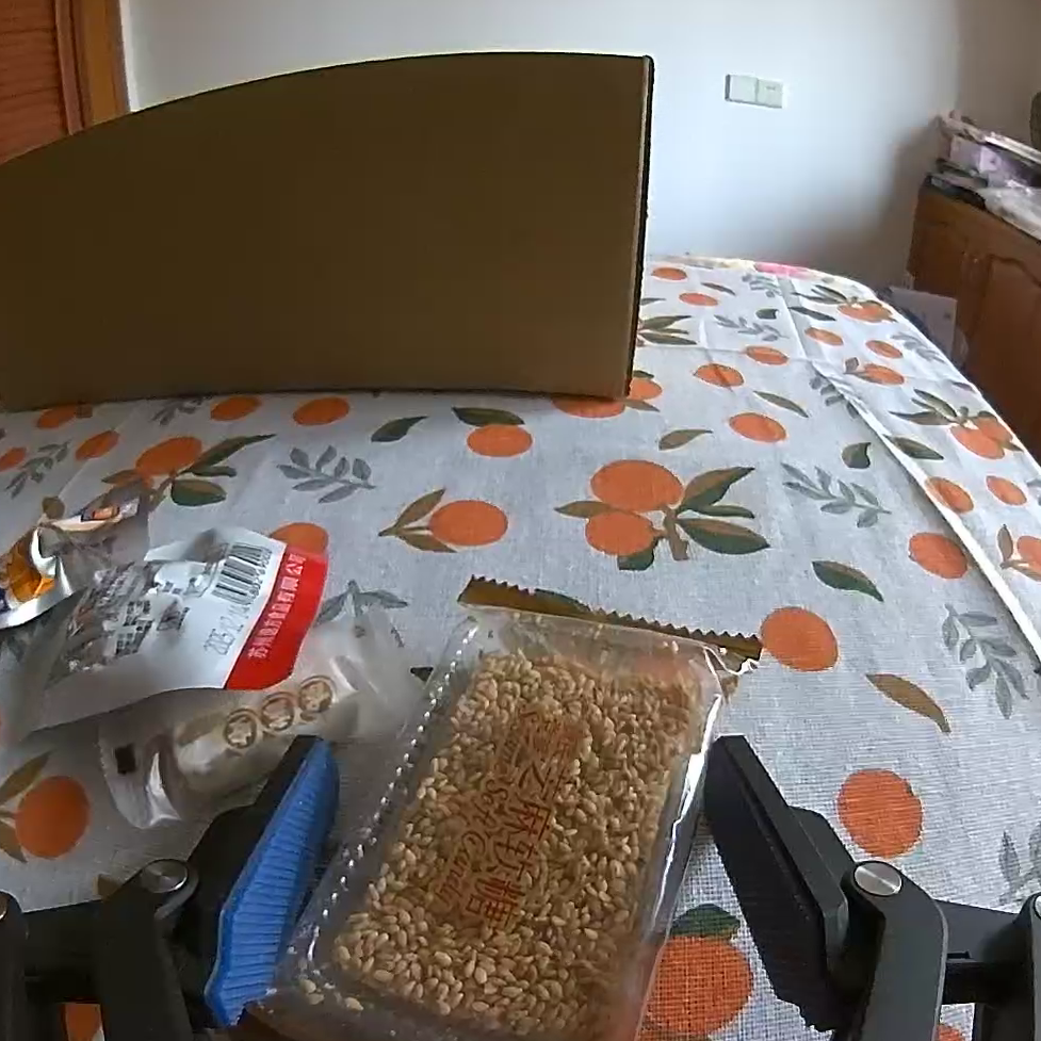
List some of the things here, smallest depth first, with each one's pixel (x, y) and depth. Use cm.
- clear plastic snack packet: [189, 754], 10.9 cm
- clear plastic snack packet: [229, 607], 12.7 cm

